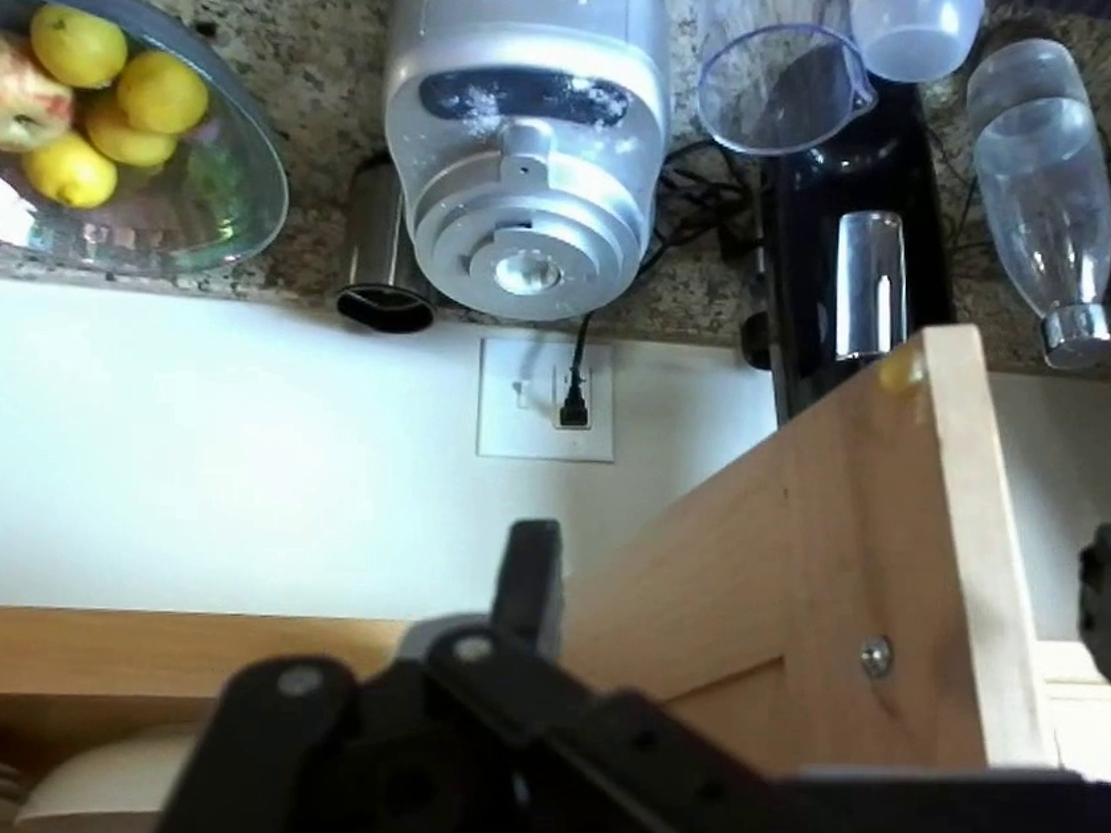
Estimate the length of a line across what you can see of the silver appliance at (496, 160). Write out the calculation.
Physical size ≈ 18.9 cm
Edge pixels: (395, 160), (662, 160)
Size in pixels = 662 - 395 = 267 px
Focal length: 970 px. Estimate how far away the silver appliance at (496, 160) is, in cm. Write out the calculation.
Depth = focal length · physical size / size in pixels = 970 · 18.9 / 267 = 68.7 cm
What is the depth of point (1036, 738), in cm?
16.6
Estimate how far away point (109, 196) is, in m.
0.795
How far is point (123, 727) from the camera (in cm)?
50.6
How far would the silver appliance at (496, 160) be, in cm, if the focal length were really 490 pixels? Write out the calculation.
Depth = focal length · physical size / size in pixels = 490 · 18.9 / 267 = 34.7 cm
